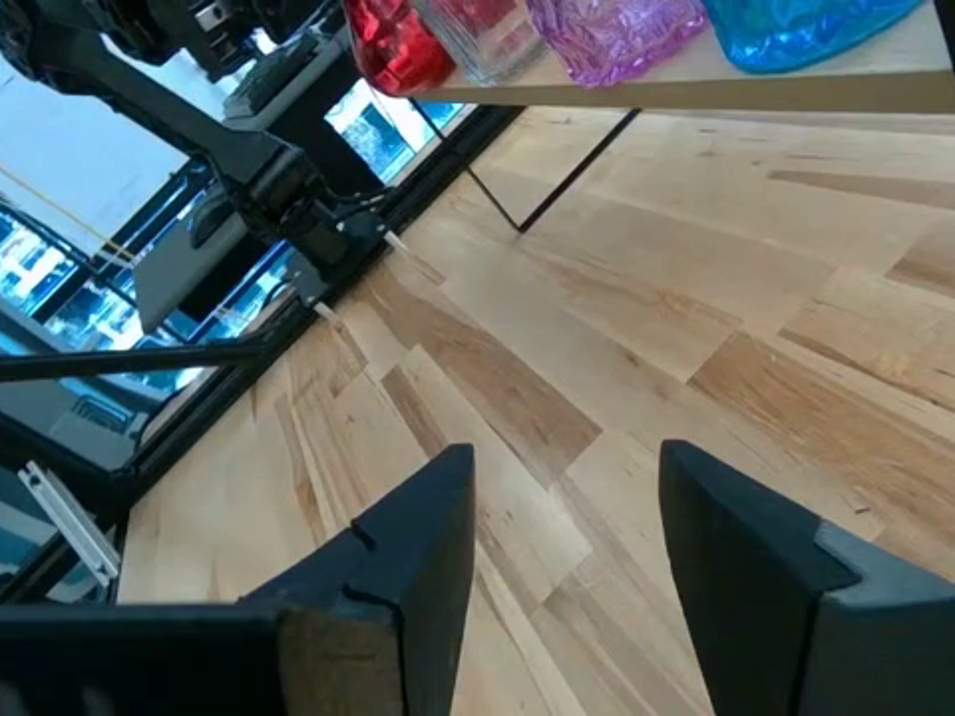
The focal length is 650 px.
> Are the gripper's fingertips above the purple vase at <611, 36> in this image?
no
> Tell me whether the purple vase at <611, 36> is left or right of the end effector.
right
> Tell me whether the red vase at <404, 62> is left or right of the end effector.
left
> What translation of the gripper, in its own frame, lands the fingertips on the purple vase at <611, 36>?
right 0.9 inches, up 3.2 inches, forward 5.9 inches
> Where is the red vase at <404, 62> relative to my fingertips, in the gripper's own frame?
left 3.0 inches, up 3.5 inches, forward 13.6 inches
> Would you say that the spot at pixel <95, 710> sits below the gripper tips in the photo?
yes
